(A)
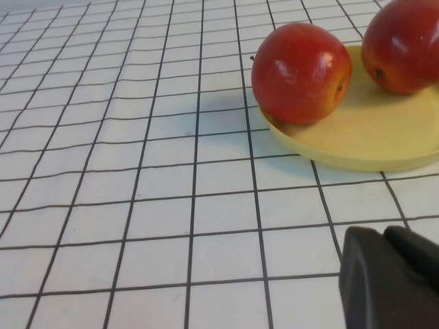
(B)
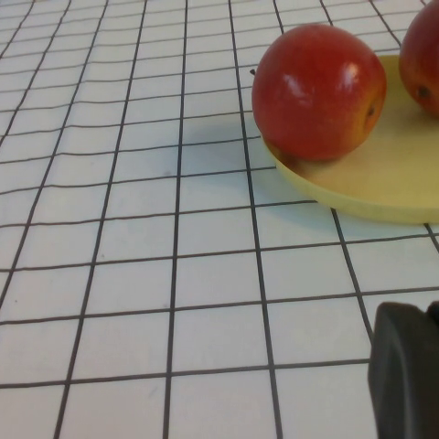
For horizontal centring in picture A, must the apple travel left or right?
Left.
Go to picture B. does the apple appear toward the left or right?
Right.
